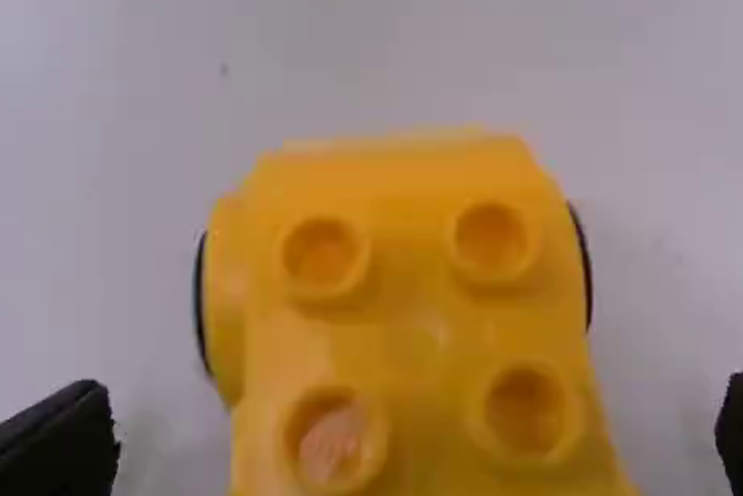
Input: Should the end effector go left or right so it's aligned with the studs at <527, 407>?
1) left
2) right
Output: 2
